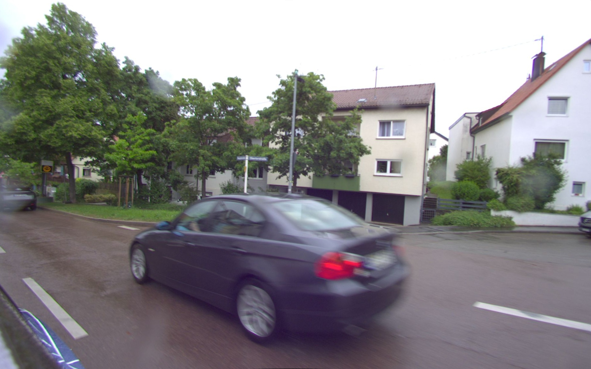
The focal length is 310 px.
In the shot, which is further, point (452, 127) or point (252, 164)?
point (452, 127)

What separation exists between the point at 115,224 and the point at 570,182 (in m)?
26.0

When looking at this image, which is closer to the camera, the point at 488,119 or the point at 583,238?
the point at 583,238

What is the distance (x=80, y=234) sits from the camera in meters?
9.38

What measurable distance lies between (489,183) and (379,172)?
29.0ft

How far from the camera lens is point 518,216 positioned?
1895 cm

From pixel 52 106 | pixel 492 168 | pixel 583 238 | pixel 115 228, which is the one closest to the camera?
pixel 115 228

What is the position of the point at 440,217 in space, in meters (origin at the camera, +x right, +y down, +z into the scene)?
(10.26, 2.27, 21.14)

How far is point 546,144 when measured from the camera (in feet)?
67.0

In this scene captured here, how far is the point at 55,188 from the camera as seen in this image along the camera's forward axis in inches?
1444

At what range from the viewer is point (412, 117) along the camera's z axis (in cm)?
2146

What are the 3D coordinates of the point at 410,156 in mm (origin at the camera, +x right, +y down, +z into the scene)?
(8374, -1820, 21509)

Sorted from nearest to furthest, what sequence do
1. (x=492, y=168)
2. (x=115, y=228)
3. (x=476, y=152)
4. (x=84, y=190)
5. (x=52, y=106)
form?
1. (x=115, y=228)
2. (x=52, y=106)
3. (x=492, y=168)
4. (x=476, y=152)
5. (x=84, y=190)

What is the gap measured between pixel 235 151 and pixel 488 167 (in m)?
19.0

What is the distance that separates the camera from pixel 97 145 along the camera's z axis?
20.2 meters

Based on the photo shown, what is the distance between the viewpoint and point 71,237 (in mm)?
8784

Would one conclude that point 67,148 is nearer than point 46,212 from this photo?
No

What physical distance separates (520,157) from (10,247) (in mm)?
25729

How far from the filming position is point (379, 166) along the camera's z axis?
22.6 metres

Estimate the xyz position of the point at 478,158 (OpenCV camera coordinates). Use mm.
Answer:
(14457, -1887, 23681)

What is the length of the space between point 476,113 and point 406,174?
12427mm

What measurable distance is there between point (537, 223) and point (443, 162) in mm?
17644

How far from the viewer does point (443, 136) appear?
169 feet
